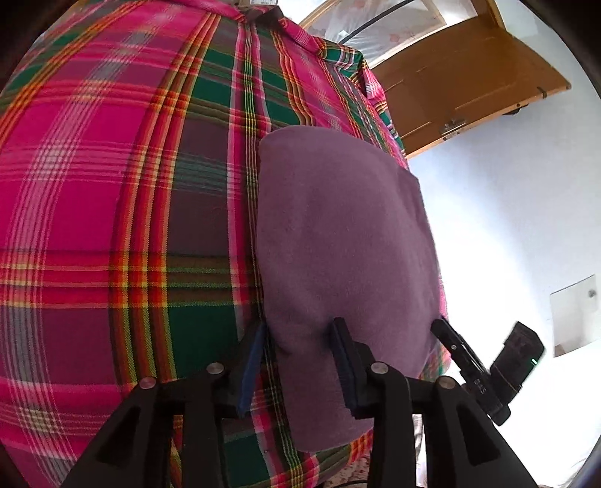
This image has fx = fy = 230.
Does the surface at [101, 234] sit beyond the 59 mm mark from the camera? yes
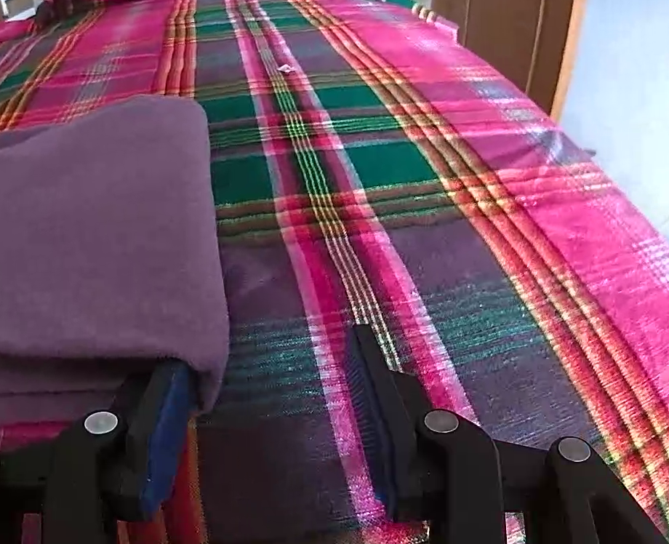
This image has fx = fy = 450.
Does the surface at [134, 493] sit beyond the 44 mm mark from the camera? yes
